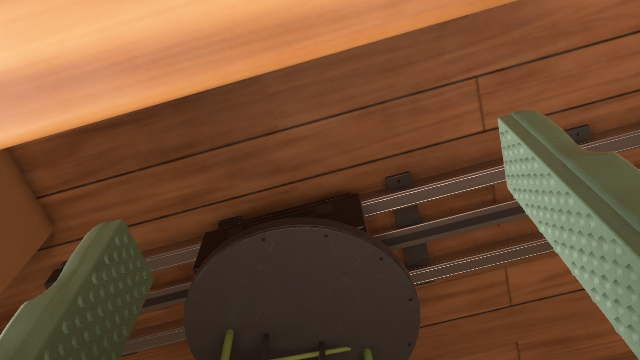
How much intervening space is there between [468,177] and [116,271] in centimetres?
113.2

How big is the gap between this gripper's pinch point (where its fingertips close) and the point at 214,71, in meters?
0.190

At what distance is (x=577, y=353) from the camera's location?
1.492 m

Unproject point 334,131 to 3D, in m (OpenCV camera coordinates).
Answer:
(0.033, -0.109, 1.181)

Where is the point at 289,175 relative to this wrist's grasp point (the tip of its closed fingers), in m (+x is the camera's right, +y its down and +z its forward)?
(-0.070, -0.017, 1.080)

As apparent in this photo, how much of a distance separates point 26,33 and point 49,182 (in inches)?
40.60

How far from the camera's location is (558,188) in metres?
0.105

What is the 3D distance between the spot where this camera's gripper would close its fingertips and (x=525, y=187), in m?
0.055

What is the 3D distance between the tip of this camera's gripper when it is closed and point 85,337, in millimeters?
65

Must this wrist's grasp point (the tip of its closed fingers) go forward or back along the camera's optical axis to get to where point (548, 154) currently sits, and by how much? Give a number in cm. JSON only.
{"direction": "back", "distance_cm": 3.4}

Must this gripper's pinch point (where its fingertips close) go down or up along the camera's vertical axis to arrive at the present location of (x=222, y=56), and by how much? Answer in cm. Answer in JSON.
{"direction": "up", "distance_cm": 7.9}

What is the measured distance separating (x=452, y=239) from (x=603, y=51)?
1.769ft

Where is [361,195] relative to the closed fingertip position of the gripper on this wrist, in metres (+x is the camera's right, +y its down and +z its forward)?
(0.100, 0.030, 1.101)

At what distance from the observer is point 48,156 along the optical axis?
1190mm

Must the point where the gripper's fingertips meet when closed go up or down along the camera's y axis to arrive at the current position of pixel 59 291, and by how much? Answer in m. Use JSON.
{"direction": "down", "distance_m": 0.018}

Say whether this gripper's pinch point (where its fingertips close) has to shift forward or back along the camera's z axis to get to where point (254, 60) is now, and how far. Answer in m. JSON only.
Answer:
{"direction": "forward", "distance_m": 0.163}

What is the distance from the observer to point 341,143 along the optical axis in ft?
3.918

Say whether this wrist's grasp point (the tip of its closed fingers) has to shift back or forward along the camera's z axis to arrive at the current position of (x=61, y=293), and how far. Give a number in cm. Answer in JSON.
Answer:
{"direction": "back", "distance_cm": 2.9}

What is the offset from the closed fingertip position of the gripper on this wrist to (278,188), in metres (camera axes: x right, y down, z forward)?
(-0.096, 0.014, 1.094)

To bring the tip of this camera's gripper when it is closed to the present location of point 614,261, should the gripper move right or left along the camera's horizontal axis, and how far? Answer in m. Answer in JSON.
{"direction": "right", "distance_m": 0.050}
